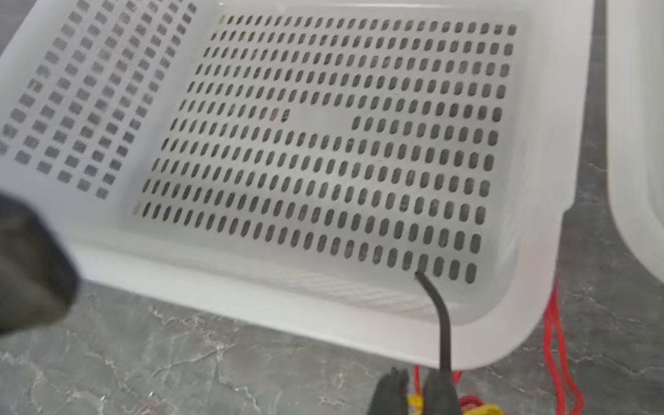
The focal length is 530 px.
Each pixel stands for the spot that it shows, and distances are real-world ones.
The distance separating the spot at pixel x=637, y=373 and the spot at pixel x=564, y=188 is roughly 119mm.
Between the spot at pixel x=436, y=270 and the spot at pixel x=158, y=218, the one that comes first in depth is the spot at pixel x=436, y=270.
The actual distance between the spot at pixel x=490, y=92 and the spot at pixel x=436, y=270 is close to 111mm.
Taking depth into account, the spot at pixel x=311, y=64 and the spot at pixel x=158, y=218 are 148mm apart.
